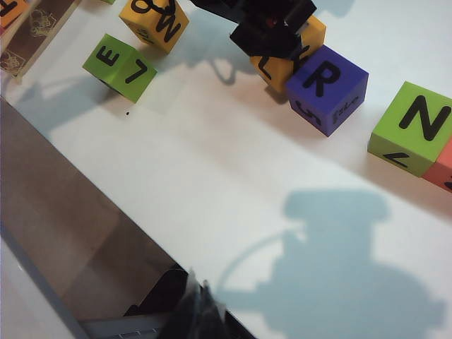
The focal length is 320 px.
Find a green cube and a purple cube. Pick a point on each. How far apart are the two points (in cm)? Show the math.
Green cube: at (115, 63), depth ≈ 36.4 cm
Purple cube: at (327, 88), depth ≈ 27.9 cm
Gap in the image plane ≈ 21.9 cm
Depth gap = 36.4 - 27.9 = 8.5 cm
Distance = √(gap in the image plane² + depth gap²) = √(21.9² + 8.5²) = 23.5 cm
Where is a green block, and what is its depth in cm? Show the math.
Location: (410, 137)
Edges: (396, 165), (433, 92)
Apparent size = √((433 - 396)² + (165 - 92)²) = 82 px
True size ≈ 6.5 cm
Distance from the camera = focal length × true size / apparent size = 320 × 6.5 / 82 = 25.4 cm
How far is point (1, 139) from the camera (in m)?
1.756
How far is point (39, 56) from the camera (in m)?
0.487
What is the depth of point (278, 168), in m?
0.326
